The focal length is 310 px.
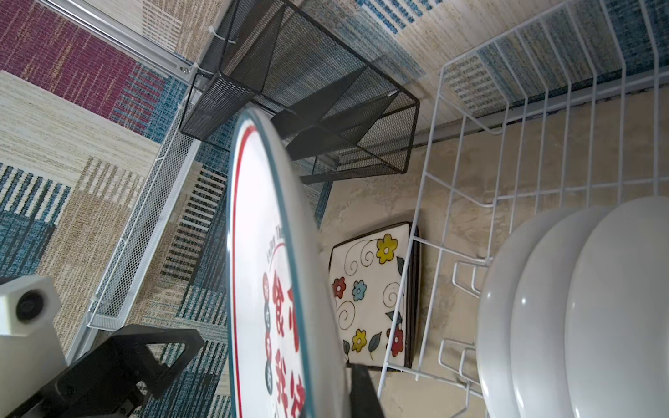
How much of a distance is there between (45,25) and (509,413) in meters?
0.876

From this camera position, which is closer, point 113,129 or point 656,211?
point 656,211

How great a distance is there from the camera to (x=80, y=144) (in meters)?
0.611

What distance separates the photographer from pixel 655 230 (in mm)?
186

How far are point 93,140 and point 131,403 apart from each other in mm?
542

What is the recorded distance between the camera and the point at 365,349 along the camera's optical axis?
488 mm

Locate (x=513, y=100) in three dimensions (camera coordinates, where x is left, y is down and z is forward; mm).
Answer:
(-275, -155, 469)

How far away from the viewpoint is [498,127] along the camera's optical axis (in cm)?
47.5

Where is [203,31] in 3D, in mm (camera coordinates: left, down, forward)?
(235, -299, 564)

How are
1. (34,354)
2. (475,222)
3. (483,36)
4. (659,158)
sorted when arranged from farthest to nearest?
1. (475,222)
2. (483,36)
3. (659,158)
4. (34,354)

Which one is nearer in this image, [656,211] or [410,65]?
[656,211]

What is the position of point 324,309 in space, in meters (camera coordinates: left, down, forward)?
(0.002, 0.023, 0.076)

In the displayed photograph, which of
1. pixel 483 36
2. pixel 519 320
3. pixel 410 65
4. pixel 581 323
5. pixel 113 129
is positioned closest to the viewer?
pixel 581 323

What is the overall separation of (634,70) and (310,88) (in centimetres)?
49.7

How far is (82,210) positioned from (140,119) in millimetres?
206

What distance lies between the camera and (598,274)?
0.585 ft

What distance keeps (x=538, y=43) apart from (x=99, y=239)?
80.5 centimetres

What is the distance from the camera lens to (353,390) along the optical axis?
0.266ft

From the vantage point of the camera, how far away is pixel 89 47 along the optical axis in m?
0.621

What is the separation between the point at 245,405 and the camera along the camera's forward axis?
7.78 inches

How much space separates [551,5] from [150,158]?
0.733m

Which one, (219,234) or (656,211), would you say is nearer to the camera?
(656,211)

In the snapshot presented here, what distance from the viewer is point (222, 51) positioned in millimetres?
518
